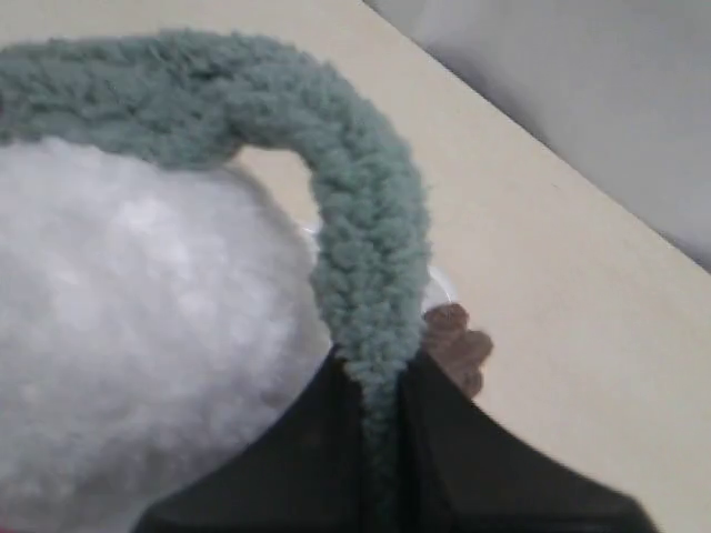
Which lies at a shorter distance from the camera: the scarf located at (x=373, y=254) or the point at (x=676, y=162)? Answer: I'd say the scarf located at (x=373, y=254).
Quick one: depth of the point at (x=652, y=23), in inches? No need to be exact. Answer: The point at (x=652, y=23) sits about 11 inches away.
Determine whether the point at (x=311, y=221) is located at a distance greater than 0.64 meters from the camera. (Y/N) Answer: N
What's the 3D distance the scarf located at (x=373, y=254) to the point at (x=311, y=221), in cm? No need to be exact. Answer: Somewhere around 21 centimeters.
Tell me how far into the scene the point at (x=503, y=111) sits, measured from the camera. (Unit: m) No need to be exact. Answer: The camera is 0.39 meters from the point at (x=503, y=111).
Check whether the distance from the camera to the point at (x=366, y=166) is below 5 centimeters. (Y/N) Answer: N
